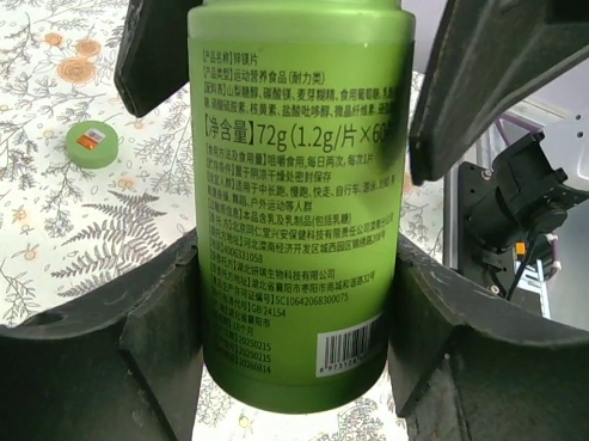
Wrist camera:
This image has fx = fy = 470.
Determine the physical width of the lid at pixel (91, 139). [centimeters] Roughly is fine. Spell it out.
Five centimetres
Give the depth of the green bottle at pixel (301, 34) relative to the camera. [centimeters] Roughly is fine. Spell it out.
Eight centimetres
Let me know the depth of the lid at pixel (91, 139). [centimeters] Roughly is fine. Spell it out.
Forty-seven centimetres
